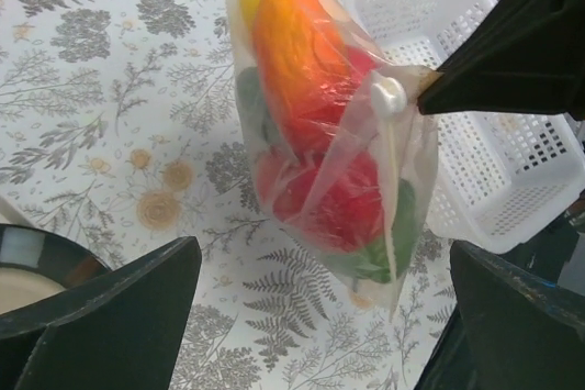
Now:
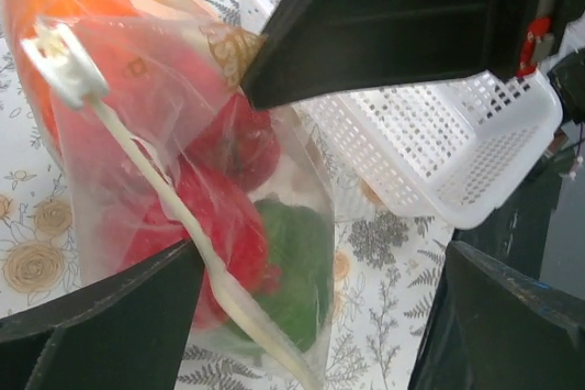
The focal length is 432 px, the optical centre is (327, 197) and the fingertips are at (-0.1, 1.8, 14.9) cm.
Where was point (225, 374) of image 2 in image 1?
[282, 328]
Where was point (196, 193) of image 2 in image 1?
[357, 172]
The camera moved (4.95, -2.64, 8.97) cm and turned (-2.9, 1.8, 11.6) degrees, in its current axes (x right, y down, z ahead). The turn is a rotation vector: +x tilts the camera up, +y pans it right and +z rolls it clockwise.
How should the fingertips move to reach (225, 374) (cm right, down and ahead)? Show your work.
Match in image 1: (282, 328)
Lens distortion: small
With the camera's turn undone = (282, 328) rotated by (2.9, -1.8, -11.6) degrees = (294, 313)
Shift in x = 294 − 225 = 69 px
Pixels from centre = 294 − 327 = -33 px
Depth = (focal length × move right − pixels from centre × move ahead) ÷ shift = (432 × 4.95 − (-33) × 8.97) ÷ 69 = (2138.4 − (-296.01)) ÷ 69 = 2434.41 ÷ 69 = 35.3 cm
Right of the camera = (x − centre x) × depth ÷ focal length = (225 − 327) × 35.3 ÷ 432 = -8.3 cm
Down from the camera = (y − centre y) × depth ÷ focal length = (374 − 197) × 35.3 ÷ 432 = 14.5 cm
From the fingertips = (right, down, depth) − fingertips = (-8.3, 14.5, 35.3) − (-0.1, 1.8, 14.9) = (-8.2, 12.7, 20.4) cm
Between the fingers? no
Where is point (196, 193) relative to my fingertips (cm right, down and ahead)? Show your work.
Match in image 1: (357, 172)
Lens distortion: small
With the camera's turn undone = (357, 172) rotated by (2.9, -1.8, -11.6) degrees = (336, 146)
Shift in x = 336 − 196 = 140 px
Pixels from centre = 336 − 327 = 9 px
Depth = (focal length × move right − pixels from centre × move ahead) ÷ shift = (432 × 4.95 − 9 × 8.97) ÷ 140 = (2138.4 − 80.73) ÷ 140 = 2057.67 ÷ 140 = 14.7 cm
Right of the camera = (x − centre x) × depth ÷ focal length = (196 − 327) × 14.7 ÷ 432 = -4.5 cm
Down from the camera = (y − centre y) × depth ÷ focal length = (193 − 197) × 14.7 ÷ 432 = -0.1 cm
From the fingertips = (right, down, depth) − fingertips = (-4.5, -0.1, 14.7) − (-0.1, 1.8, 14.9) = (-4.4, -1.9, -0.2) cm
Between the fingers? maybe
